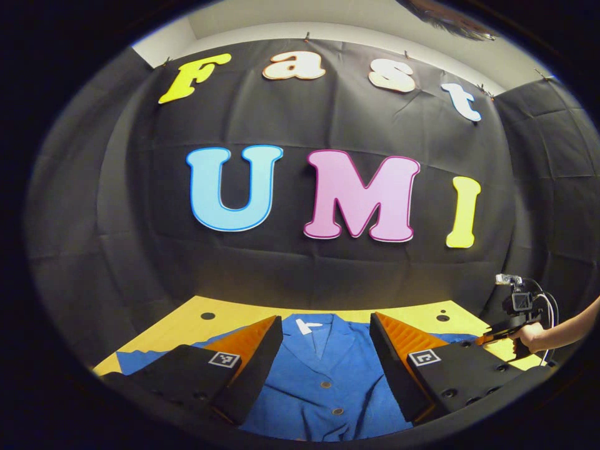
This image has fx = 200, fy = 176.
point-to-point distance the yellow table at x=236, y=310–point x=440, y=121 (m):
1.11
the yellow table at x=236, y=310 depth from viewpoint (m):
0.62
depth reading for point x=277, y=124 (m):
0.56
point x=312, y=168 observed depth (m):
0.59
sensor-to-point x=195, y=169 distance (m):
0.59
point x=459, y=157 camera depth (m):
0.54
